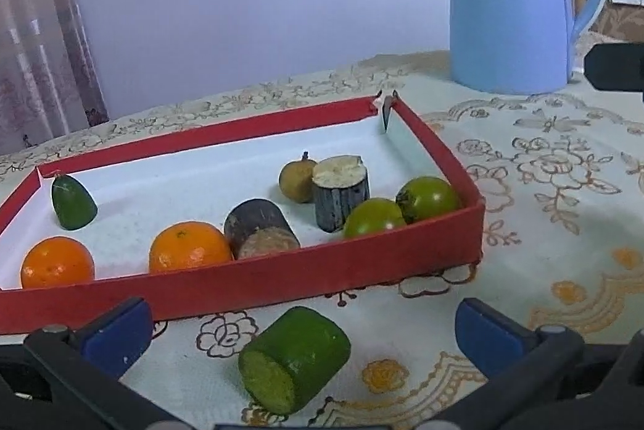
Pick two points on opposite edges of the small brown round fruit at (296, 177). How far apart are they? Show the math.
True span ~ 2.8 cm
Opposite edges: (294, 202), (298, 160)
Span in pixels = sqrt((298 - 294)**2 + (202 - 160)**2) = 42 px
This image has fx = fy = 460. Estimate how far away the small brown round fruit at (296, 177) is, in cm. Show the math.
Depth = focal length * true span / span in pixels = 460 * 2.8 / 42 = 30.7 cm
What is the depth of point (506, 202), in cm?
28.2
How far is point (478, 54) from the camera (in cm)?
47.9
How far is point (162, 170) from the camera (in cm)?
37.7
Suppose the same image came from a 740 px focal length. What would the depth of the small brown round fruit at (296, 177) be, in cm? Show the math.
Depth = focal length * true span / span in pixels = 740 * 2.8 / 42 = 49.3 cm
